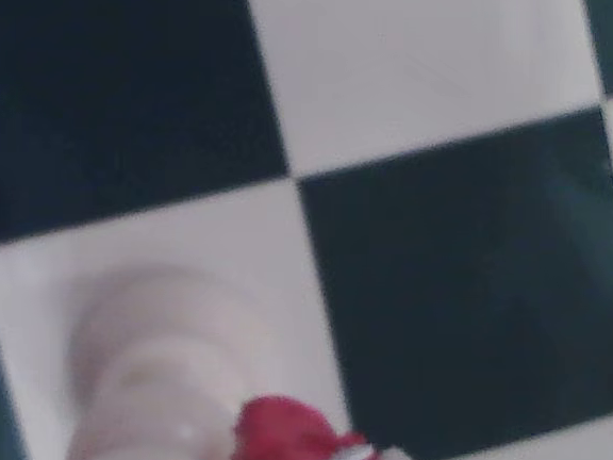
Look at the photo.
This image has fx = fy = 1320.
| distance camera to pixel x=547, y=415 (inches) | 6.1 |
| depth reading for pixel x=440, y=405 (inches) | 6.1 |
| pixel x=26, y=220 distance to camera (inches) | 5.8 |
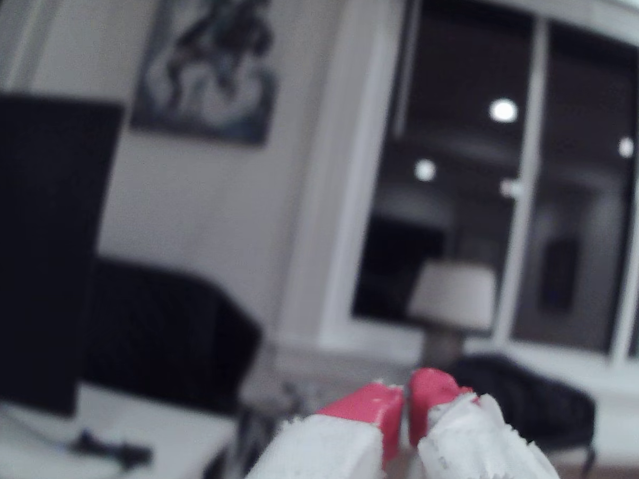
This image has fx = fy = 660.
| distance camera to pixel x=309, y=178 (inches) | 39.3 |
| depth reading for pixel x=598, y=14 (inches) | 40.3 |
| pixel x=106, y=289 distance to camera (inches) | 32.8 |
